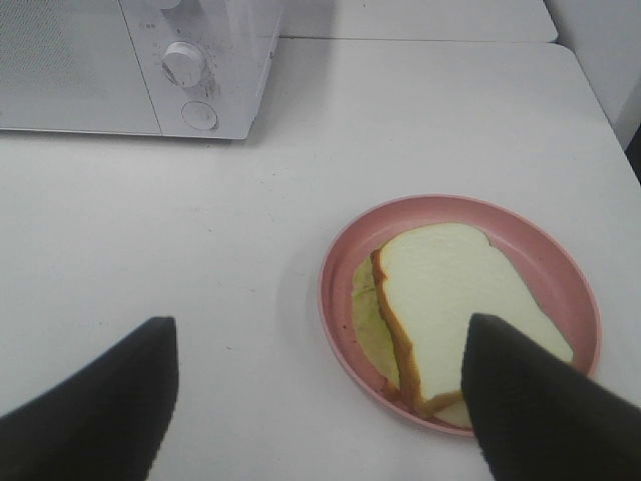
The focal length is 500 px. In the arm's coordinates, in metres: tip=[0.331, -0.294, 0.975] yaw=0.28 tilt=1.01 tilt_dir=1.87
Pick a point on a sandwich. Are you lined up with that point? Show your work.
Sandwich: at (441, 300)
Where the gripper would land, going straight down: below the picture
Gap right in the picture ≈ 0.086 m
Gap up in the picture ≈ 0.119 m
Picture right, in the arm's axes = (cos(yaw), sin(yaw)) = (cos(0.28), sin(0.28)) = (0.961, 0.276)
Picture up, in the arm's axes = (-sin(yaw), cos(yaw)) = (-0.276, 0.961)
Move = gap right × picture right + gap up × picture up = 0.086 × (0.961, 0.276) + 0.119 × (-0.276, 0.961) = (0.050, 0.138) m
Target = tip + move = (0.331, -0.294) + (0.050, 0.138) = (0.381, -0.156) m
Length of the move = √(0.050² + 0.138²) = 0.147 m
Lined up (within 0.02 m)? 0.147 ≥ 0.02, so no
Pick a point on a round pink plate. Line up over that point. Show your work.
Round pink plate: at (560, 271)
Where the gripper would land, going straight down: below the picture
Gap right in the picture ≈ 0.198 m
Gap up in the picture ≈ 0.166 m
Picture right, in the arm's axes = (cos(yaw), sin(yaw)) = (cos(0.28), sin(0.28)) = (0.961, 0.276)
Picture up, in the arm's axes = (-sin(yaw), cos(yaw)) = (-0.276, 0.961)
Move = gap right × picture right + gap up × picture up = 0.198 × (0.961, 0.276) + 0.166 × (-0.276, 0.961) = (0.144, 0.214) m
Target = tip + move = (0.331, -0.294) + (0.144, 0.214) = (0.475, -0.080) m
Length of the move = √(0.144² + 0.214²) = 0.258 m
Lined up before moving (within 0.02 m)? 0.258 ≥ 0.02, so no
